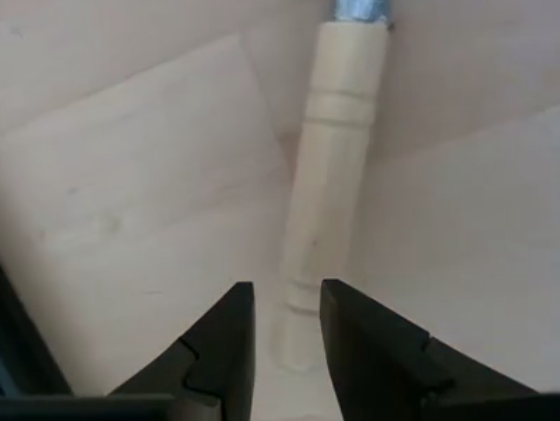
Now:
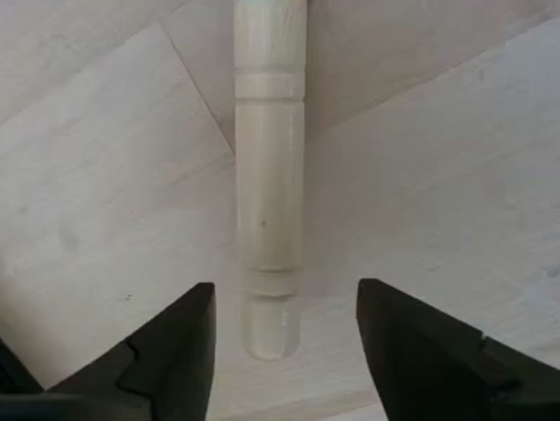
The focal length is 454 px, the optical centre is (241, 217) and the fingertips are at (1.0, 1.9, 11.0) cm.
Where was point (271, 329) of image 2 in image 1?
[301, 341]
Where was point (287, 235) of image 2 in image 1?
[331, 254]
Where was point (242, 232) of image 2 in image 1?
[288, 245]
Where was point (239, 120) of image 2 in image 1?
[305, 138]
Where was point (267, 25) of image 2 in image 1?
[348, 53]
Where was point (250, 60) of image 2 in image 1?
[326, 83]
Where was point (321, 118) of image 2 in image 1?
[383, 147]
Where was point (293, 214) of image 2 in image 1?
[341, 235]
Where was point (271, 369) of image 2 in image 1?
[298, 381]
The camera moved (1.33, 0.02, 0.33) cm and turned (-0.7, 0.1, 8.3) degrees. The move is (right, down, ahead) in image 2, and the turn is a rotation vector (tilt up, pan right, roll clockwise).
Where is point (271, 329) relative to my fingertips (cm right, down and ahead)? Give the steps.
Same point in image 1: (301, 341)
Lens distortion: small
Corrected for the turn = (301, 341) rotated by (0.7, -0.1, -8.3) degrees = (317, 325)
Parallax in x = 317 - 271 = 46 px
Pixels from centre = 317 - 241 = 76 px
Depth = (focal length * move right - pixels from centre * move ahead) / parallax = (454 * 1.33 - 76 * 0.33) / 46 = (603.82 - 25.08) / 46 = 578.74 / 46 = 12.6 cm
Right of the camera = (x - centre x) * depth / focal length = (271 - 241) * 12.6 / 454 = 0.8 cm
Down from the camera = (y - centre y) * depth / focal length = (329 - 217) * 12.6 / 454 = 3.1 cm
From the fingertips = (right, down, depth) - fingertips = (0.8, 3.1, 12.6) - (1.0, 1.9, 11.0) = (-0.2, 1.2, 1.6) cm
Between the fingers? maybe
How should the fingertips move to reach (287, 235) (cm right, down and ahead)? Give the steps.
Same point in image 1: (331, 254)
Lens distortion: small
Corrected for the turn = (331, 254) rotated by (0.7, -0.1, -8.3) degrees = (334, 235)
Parallax in x = 334 - 287 = 47 px
Pixels from centre = 334 - 241 = 93 px
Depth = (focal length * move right - pixels from centre * move ahead) / parallax = (454 * 1.33 - 93 * 0.33) / 47 = (603.82 - 30.69) / 47 = 573.13 / 47 = 12.2 cm
Right of the camera = (x - centre x) * depth / focal length = (287 - 241) * 12.2 / 454 = 1.2 cm
Down from the camera = (y - centre y) * depth / focal length = (235 - 217) * 12.2 / 454 = 0.5 cm
From the fingertips = (right, down, depth) - fingertips = (1.2, 0.5, 12.2) - (1.0, 1.9, 11.0) = (0.2, -1.4, 1.2) cm
Between the fingers? no
